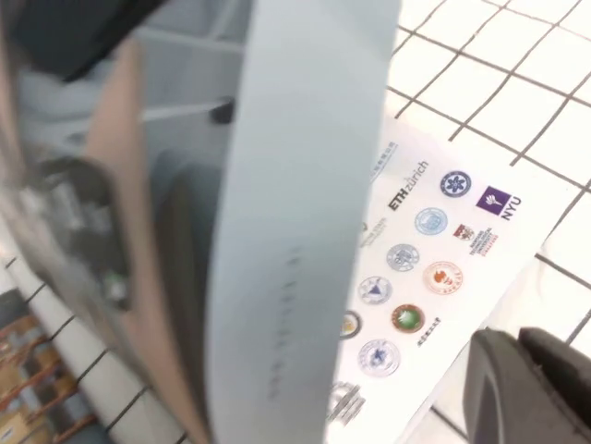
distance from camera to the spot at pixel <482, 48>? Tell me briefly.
Roughly 384 mm from the viewpoint.

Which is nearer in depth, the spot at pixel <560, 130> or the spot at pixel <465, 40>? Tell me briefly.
The spot at pixel <560, 130>.

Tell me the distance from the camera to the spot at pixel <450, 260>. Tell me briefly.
309 mm from the camera.

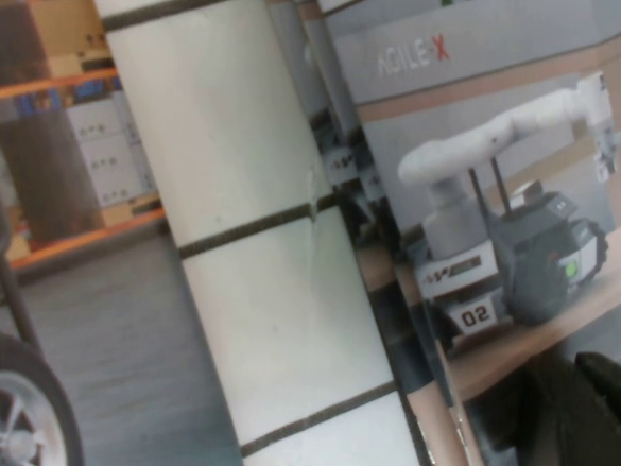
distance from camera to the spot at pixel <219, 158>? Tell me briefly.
Roughly 116 mm from the viewpoint.

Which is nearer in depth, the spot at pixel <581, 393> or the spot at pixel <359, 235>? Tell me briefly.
The spot at pixel <581, 393>.

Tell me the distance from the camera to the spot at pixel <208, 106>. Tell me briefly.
114 mm from the camera.

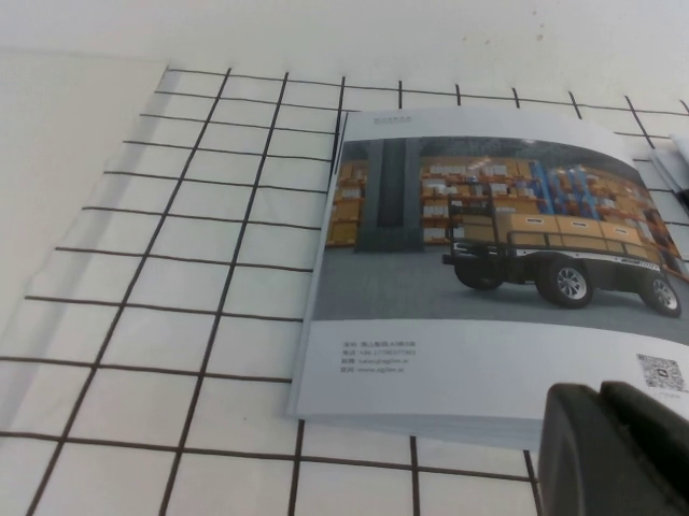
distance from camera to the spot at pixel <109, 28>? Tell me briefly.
Roughly 531 mm from the viewpoint.

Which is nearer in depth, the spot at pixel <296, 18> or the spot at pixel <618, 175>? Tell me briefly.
The spot at pixel <618, 175>.

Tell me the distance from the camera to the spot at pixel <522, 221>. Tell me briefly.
360 mm from the camera.

